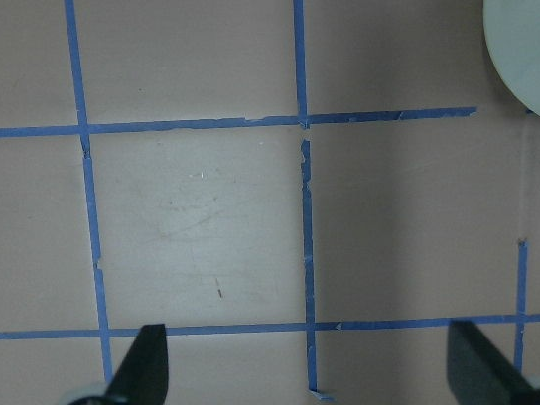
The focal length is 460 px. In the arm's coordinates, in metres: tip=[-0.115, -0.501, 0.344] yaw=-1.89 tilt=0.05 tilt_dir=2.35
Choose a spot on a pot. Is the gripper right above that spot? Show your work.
Pot: at (523, 39)
Spot straight below the gripper: (285, 172)
Gap right in the picture ≈ 0.206 m
Gap up in the picture ≈ 0.130 m
Picture right, in the arm's axes = (cos(yaw), sin(yaw)) = (cos(-1.89), sin(-1.89)) = (-0.314, -0.949)
Picture up, in the arm's axes = (-sin(yaw), cos(yaw)) = (0.949, -0.314)
Move = gap right × picture right + gap up × picture up = 0.206 × (-0.314, -0.949) + 0.130 × (0.949, -0.314) = (0.059, -0.236) m
Goal = tip + move = (-0.115, -0.501) + (0.059, -0.236) = (-0.056, -0.737) m
Length of the move = √(0.059² + (-0.236)²) = 0.243 m
Lined up (within 0.02 m)? 0.243 ≥ 0.02, so no
